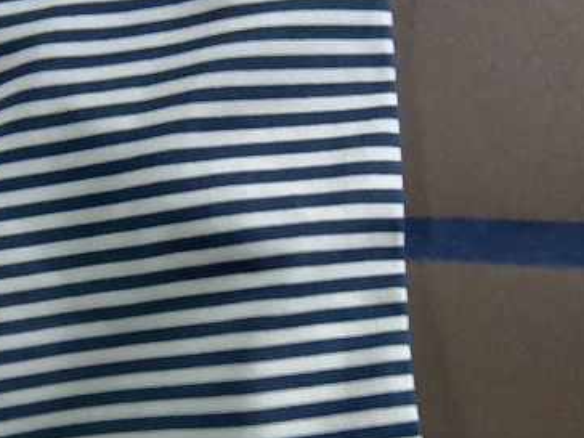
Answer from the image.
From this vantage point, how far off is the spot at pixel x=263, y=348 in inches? about 6.3 inches
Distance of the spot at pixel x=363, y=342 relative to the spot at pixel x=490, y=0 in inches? about 3.3 inches
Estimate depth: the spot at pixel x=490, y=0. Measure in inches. about 6.9 inches
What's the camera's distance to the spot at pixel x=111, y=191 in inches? about 6.7 inches
